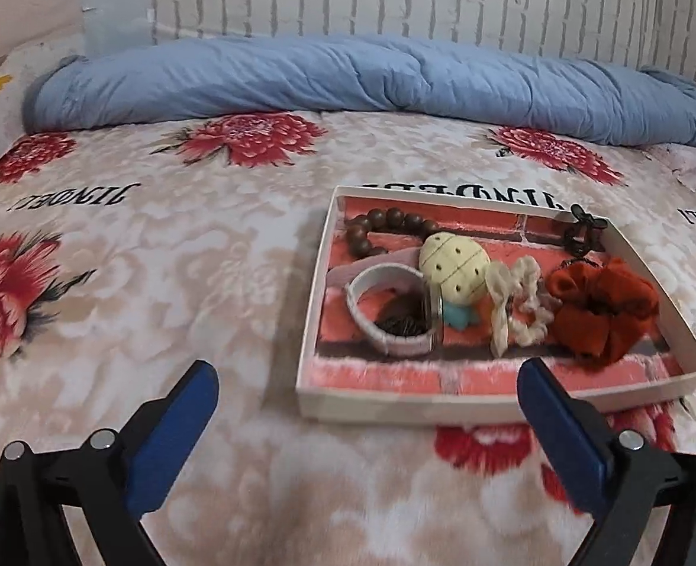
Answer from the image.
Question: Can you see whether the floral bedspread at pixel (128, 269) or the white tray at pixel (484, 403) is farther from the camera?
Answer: It's the floral bedspread.

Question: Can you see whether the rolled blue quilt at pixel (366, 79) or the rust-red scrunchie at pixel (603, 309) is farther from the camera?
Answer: It's the rolled blue quilt.

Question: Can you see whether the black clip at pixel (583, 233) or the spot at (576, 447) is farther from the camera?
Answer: It's the black clip at pixel (583, 233).

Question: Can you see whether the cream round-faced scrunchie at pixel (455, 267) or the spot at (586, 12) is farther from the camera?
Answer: It's the spot at (586, 12).

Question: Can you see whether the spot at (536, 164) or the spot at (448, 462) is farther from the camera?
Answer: It's the spot at (536, 164).

